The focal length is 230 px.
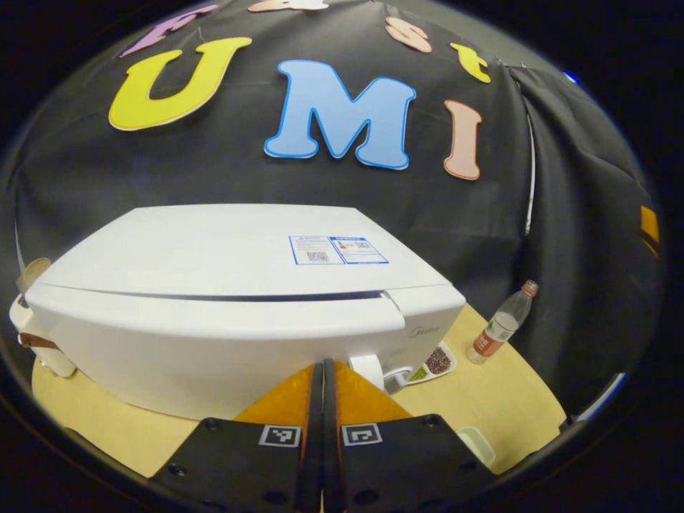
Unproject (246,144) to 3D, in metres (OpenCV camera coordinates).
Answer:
(-0.190, -0.264, 0.384)

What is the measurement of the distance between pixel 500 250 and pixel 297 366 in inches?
33.65

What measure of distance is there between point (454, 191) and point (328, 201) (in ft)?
1.25

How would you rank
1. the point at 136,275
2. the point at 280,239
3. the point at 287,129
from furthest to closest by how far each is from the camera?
the point at 287,129, the point at 280,239, the point at 136,275

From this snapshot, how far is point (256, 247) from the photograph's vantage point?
19.5 cm

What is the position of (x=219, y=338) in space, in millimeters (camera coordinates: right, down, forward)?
(-66, 51, 103)

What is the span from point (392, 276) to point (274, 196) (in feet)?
1.22

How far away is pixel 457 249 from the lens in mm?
655

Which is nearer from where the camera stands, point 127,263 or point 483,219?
point 127,263

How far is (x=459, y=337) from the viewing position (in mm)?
457

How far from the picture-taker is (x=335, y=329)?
0.12 metres

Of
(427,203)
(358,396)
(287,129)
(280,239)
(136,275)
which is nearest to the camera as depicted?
(358,396)

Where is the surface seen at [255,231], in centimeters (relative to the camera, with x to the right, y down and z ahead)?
(-9.4, -3.2, 23.3)

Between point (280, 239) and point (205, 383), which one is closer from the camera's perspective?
point (205, 383)

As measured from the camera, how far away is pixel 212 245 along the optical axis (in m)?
0.19

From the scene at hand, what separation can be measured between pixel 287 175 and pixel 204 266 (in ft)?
1.18

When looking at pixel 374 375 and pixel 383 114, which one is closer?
pixel 374 375

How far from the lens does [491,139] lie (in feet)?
1.82

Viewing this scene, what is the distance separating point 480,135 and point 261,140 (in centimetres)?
66.3

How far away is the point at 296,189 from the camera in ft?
1.53

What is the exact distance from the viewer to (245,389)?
5.31 inches

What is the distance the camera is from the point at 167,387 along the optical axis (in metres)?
0.12

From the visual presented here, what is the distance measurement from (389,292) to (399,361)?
0.281 ft
